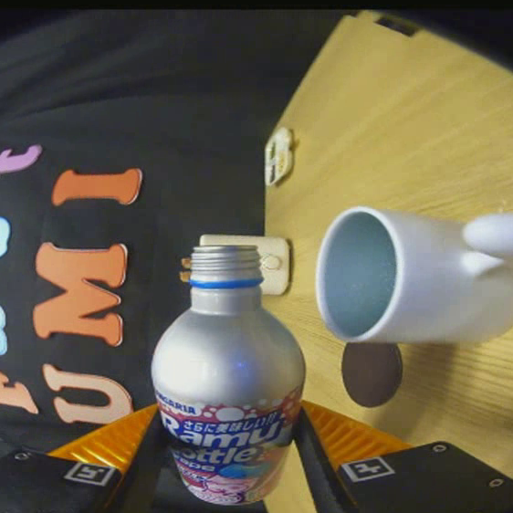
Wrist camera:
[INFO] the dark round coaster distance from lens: 208 mm.
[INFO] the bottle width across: 59 mm.
